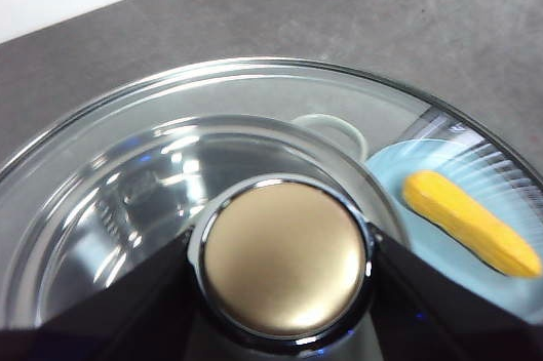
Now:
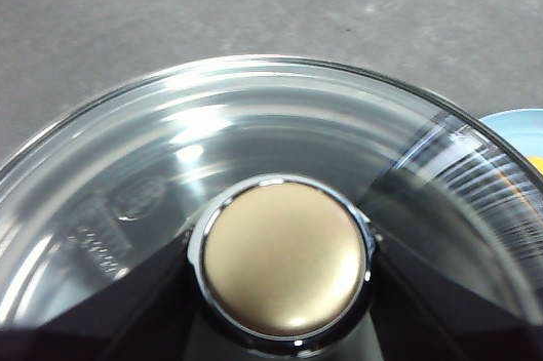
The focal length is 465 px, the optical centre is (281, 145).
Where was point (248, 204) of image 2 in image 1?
moved
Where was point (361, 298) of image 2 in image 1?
on the gripper
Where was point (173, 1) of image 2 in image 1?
[169, 47]
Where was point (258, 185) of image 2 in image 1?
moved
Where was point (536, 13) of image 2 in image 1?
[453, 63]
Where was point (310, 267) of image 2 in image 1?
moved
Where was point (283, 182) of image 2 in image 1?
moved
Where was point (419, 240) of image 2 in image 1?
hidden
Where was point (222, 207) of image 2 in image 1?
moved
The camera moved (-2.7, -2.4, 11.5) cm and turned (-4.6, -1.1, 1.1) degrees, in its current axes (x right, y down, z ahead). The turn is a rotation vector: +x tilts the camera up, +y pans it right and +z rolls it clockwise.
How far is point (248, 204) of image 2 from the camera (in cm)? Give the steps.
Match in image 1: it moved, so can't triangulate
Estimated depth ≈ 10.5 cm
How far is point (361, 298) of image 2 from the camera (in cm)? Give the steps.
Match in image 1: it moves with the camera, so can't triangulate
Estimated depth ≈ 9.6 cm
